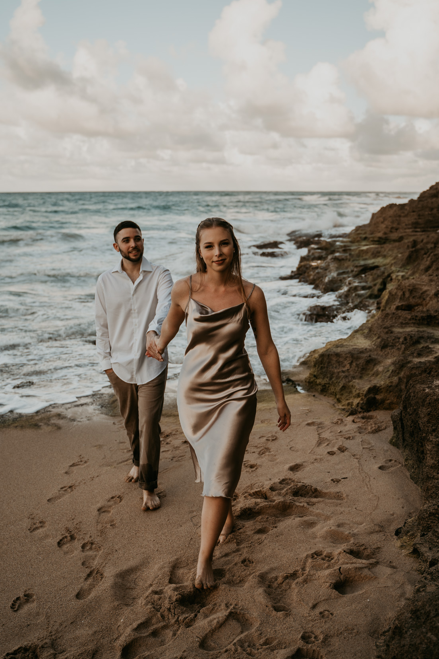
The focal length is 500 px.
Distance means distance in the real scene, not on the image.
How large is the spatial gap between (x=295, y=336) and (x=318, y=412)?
355 centimetres

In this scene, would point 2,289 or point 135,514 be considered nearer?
point 135,514

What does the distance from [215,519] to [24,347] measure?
6.60 m

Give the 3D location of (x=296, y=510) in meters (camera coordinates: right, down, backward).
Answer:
(0.51, 1.18, -3.23)

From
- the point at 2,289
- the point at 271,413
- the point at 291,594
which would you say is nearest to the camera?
the point at 291,594

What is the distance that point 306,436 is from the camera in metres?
4.45

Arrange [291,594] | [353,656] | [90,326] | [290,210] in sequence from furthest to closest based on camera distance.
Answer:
[290,210], [90,326], [291,594], [353,656]

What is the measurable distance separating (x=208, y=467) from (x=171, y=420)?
2918 mm

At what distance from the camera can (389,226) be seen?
14.7 metres

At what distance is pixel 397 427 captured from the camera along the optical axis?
3835mm

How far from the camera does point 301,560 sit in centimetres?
268

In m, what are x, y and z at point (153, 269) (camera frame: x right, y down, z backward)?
(-0.51, -0.46, -3.82)

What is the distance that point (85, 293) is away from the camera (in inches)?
522

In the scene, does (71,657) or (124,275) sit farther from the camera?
(124,275)

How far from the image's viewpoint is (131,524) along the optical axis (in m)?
3.32

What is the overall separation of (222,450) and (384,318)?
4.18m

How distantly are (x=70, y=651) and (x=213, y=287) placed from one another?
1867mm

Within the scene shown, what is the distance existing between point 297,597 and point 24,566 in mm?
1615

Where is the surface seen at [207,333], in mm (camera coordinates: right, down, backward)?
(-61, 19, -2650)

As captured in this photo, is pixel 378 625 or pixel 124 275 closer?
pixel 378 625

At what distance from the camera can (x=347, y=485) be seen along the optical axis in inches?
138

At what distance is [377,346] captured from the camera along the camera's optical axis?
5469 mm

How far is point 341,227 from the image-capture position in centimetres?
3081
